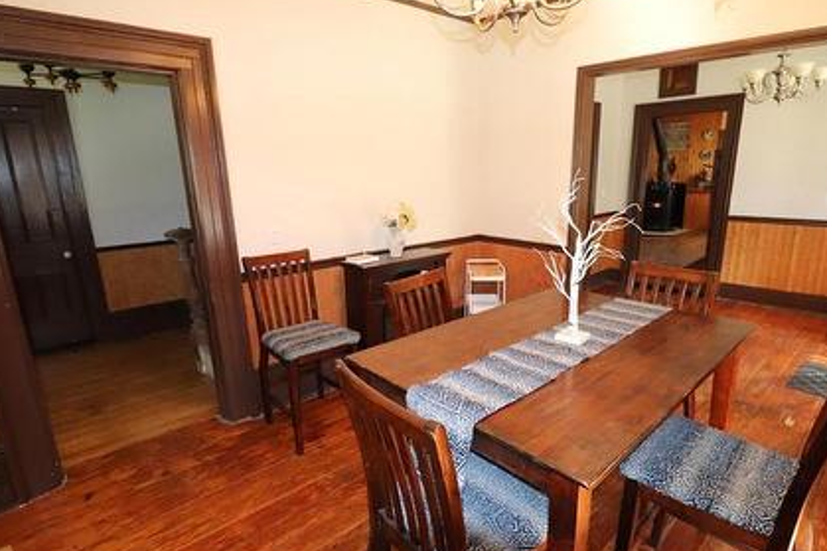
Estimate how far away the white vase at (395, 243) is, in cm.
296.9
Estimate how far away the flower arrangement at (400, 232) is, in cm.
296.7
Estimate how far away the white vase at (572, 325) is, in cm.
162.1
